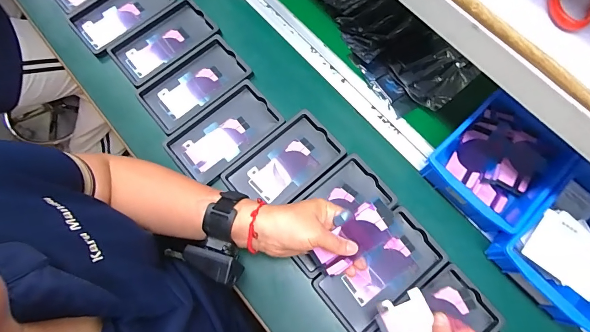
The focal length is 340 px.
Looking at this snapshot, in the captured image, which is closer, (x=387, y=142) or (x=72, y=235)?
(x=72, y=235)

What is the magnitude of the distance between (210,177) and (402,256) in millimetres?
283

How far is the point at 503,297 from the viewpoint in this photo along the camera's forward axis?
1.414 feet

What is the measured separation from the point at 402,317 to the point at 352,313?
0.234ft

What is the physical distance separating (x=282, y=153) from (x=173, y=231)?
0.18 m

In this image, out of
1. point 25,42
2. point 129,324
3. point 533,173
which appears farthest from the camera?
point 25,42

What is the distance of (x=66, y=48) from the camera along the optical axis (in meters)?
0.54

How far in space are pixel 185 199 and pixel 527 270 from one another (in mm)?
399

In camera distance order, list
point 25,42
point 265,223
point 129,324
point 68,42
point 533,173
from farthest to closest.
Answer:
point 25,42, point 68,42, point 533,173, point 265,223, point 129,324

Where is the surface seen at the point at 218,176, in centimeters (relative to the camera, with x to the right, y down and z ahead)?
(-10.7, 1.5, 48.0)

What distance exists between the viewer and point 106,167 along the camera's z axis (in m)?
0.41

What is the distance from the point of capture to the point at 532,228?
410 millimetres

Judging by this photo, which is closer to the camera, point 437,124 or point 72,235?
point 72,235

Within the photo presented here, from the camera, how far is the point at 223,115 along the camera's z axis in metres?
0.52

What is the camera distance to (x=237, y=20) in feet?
1.89

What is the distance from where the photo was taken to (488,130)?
49.1 centimetres

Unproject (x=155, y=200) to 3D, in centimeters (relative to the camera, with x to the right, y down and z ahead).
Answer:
(-15.9, 3.9, 39.1)

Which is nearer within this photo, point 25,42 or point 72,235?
point 72,235

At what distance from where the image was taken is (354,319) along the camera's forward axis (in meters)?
0.43

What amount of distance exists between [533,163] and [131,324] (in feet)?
1.68

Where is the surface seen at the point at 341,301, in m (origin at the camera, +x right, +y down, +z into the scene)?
(0.060, 0.175, 0.441)

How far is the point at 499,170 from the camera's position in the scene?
1.524 ft

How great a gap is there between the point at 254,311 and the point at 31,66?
0.80 meters
